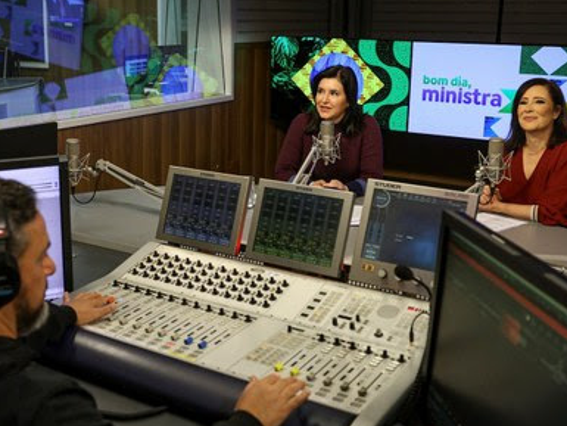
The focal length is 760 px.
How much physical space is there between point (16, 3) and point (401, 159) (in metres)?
3.49

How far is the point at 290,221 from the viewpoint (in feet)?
6.59

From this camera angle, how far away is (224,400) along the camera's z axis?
144 cm

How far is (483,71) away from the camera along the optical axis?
6045mm

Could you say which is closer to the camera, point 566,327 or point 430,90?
point 566,327

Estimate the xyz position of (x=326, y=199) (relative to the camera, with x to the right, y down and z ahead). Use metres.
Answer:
(0.11, -0.03, 1.98)

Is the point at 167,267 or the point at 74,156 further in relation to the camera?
the point at 74,156

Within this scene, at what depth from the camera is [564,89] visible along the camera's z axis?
18.8ft

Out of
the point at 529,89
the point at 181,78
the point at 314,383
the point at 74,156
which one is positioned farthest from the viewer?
the point at 181,78

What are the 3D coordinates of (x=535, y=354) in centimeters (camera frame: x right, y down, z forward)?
(34, 19, 108)

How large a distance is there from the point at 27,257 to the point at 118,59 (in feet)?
16.4

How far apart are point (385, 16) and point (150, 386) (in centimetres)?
695

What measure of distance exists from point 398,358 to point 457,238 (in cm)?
34

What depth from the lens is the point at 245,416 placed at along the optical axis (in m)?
1.31

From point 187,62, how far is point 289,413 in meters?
5.53

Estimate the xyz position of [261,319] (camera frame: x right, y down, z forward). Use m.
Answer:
(-0.05, 0.25, 1.76)

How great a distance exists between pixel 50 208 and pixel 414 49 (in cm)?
477

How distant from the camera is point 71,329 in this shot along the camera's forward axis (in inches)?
66.8

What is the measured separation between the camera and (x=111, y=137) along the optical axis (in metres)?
5.44

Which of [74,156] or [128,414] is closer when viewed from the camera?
[128,414]

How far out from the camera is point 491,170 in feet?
8.75

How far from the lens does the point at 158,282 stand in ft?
6.49

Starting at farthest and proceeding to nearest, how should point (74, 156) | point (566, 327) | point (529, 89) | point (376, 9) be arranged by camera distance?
1. point (376, 9)
2. point (529, 89)
3. point (74, 156)
4. point (566, 327)
